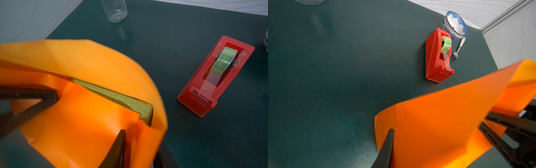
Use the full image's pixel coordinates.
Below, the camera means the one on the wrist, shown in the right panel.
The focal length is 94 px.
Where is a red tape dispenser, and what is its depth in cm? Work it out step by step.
Pixel: (433, 58)
Endpoints: (425, 55), (450, 55)
Size in pixels = 450 - 425 = 25 px
Real size: about 7.8 cm
Depth = focal length * real size / size in pixels = 94 * 7.8 / 25 = 29.3 cm
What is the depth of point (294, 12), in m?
0.215
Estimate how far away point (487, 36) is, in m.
0.612
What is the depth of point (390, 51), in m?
0.286
